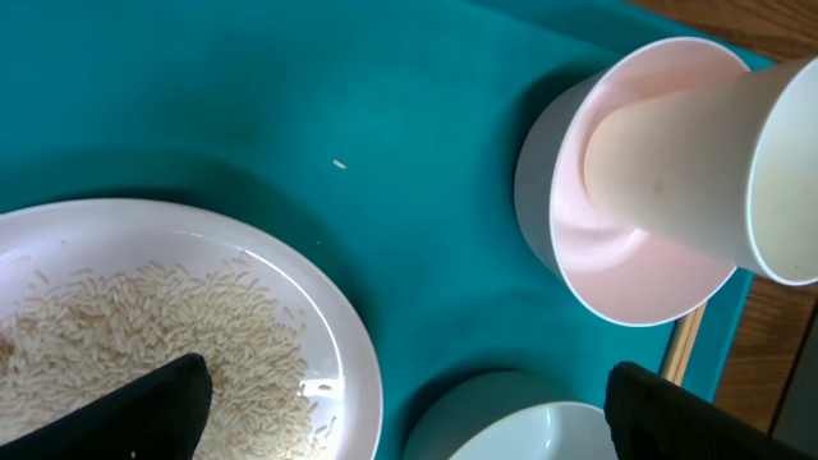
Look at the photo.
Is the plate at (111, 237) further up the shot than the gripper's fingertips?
yes
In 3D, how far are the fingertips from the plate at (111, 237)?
12.6 cm
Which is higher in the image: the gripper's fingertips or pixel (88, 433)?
the gripper's fingertips
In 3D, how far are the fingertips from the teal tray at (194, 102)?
13.0 cm
